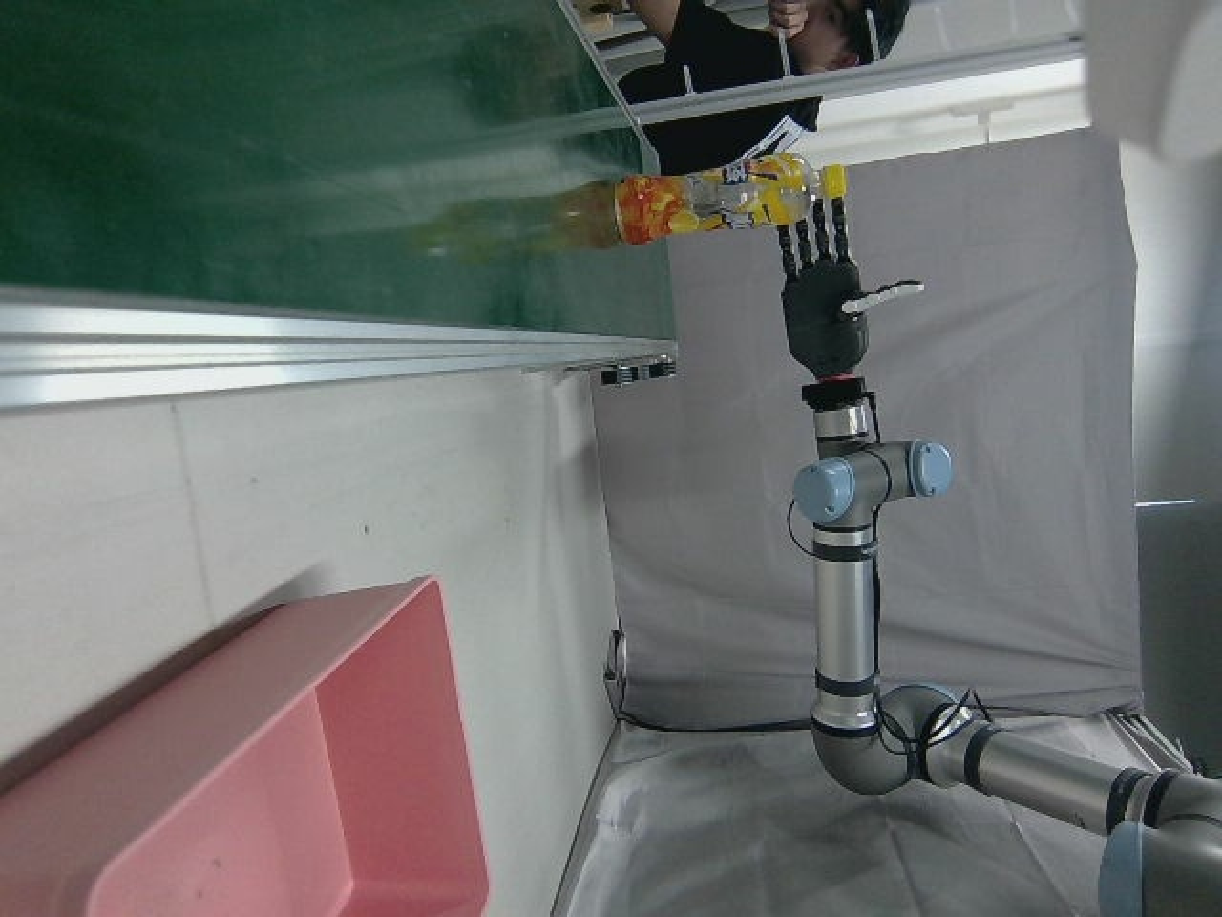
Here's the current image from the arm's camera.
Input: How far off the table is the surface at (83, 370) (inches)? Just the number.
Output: 0.0
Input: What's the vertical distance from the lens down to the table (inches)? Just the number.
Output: 4.9
